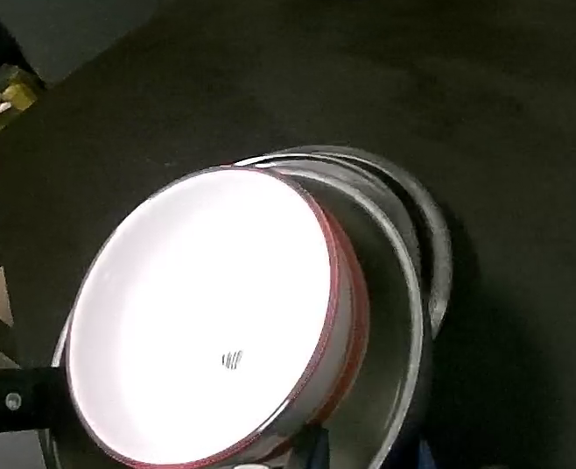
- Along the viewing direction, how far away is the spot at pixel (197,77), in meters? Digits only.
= 0.484
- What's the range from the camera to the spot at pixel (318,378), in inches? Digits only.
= 5.6
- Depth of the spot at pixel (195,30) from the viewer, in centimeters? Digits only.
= 53.5
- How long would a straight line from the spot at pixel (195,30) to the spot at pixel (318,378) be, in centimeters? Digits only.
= 45.2
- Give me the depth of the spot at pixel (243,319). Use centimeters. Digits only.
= 15.8
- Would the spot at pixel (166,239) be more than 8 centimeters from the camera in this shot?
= yes
